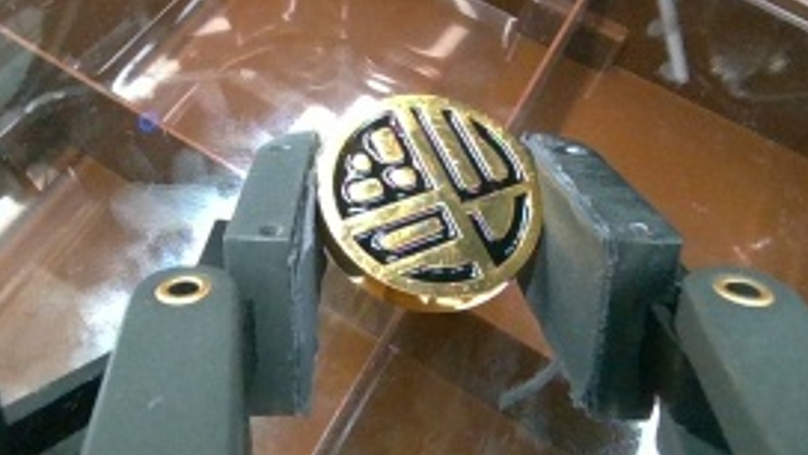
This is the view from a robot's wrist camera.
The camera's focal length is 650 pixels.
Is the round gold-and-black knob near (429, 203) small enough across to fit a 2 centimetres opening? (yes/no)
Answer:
No
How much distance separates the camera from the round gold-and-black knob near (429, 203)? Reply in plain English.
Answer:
The round gold-and-black knob near (429, 203) sits 9.3 centimetres from the camera.
